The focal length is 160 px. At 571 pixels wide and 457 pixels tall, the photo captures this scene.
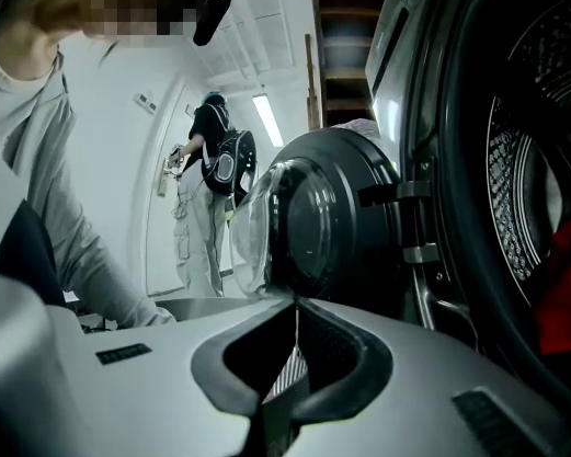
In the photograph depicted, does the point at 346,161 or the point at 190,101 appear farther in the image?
the point at 190,101

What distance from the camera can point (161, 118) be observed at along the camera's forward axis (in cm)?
108.1

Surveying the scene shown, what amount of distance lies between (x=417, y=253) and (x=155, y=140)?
5.617 ft

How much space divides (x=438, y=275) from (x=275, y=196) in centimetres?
25.7

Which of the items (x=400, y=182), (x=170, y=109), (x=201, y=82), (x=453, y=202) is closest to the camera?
(x=453, y=202)

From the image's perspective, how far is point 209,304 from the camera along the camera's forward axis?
0.350m

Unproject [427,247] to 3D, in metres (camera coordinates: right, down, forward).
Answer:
(0.167, 0.025, 0.155)

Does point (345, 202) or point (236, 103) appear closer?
point (345, 202)

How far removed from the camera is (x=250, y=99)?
1892 millimetres

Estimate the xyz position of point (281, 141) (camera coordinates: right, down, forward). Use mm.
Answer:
(-100, -1590, 2802)

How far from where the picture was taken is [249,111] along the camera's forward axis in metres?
2.130

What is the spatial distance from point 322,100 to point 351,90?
0.289 m

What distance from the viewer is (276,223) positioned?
0.266 m

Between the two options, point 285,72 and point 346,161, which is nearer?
point 346,161

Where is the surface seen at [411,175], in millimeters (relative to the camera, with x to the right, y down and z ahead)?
(169, -69, 179)

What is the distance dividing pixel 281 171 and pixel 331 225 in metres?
0.139

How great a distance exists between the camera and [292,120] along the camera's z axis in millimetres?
2328

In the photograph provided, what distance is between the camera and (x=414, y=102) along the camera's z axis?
14.3 centimetres

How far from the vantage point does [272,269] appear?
268 millimetres

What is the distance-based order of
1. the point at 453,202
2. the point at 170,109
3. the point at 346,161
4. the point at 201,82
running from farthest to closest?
the point at 201,82 → the point at 170,109 → the point at 346,161 → the point at 453,202

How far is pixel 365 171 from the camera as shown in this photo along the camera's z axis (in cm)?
20.3

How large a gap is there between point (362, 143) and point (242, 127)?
283.3 centimetres

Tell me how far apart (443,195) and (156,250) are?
1.639 m
